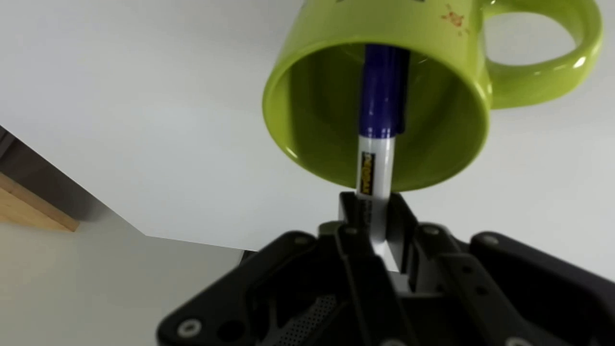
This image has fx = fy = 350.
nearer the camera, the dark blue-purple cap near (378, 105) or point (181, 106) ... the dark blue-purple cap near (378, 105)
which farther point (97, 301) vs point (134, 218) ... point (97, 301)
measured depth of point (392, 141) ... 14.8 centimeters
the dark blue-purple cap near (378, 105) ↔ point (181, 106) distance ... 21.9 centimeters
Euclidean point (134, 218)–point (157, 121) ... 30.9 centimeters
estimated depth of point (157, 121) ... 33.6 centimeters
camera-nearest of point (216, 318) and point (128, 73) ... point (216, 318)
